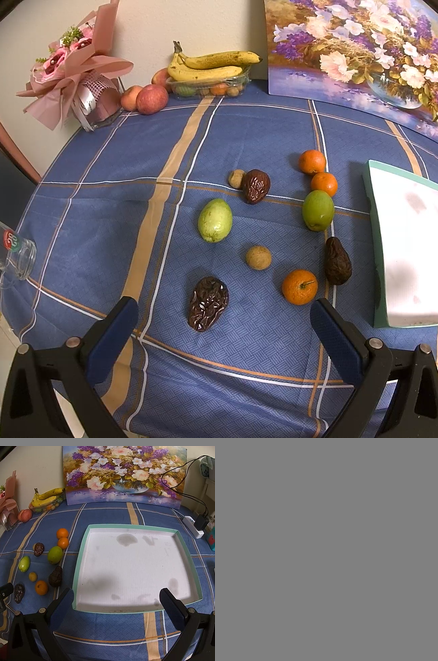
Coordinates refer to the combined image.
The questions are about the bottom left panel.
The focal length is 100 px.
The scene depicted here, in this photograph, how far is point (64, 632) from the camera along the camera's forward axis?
14.9 cm

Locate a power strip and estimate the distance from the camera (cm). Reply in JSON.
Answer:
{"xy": [193, 528], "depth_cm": 30.2}

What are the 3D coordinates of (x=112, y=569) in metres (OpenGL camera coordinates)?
(0.012, -0.037, -0.233)

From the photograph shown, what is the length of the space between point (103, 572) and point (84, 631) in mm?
140

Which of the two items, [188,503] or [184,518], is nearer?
[184,518]

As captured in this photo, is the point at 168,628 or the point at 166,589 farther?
the point at 168,628

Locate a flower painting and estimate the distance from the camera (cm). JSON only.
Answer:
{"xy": [124, 474], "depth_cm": 34.1}

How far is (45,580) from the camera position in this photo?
0.224 meters

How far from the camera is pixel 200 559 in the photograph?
9.26 inches

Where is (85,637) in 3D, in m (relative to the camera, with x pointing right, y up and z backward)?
(-0.048, -0.162, -0.145)

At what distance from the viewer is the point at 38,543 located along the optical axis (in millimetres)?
267

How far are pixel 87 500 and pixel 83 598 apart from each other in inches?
16.82

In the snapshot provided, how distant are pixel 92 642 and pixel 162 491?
1.980 ft

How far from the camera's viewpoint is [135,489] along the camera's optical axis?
386 millimetres

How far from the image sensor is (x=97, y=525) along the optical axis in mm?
291

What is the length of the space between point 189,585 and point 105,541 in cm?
26.4

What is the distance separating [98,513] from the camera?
0.371 metres

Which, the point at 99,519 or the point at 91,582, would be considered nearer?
the point at 91,582

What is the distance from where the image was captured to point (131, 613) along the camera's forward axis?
0.171 m
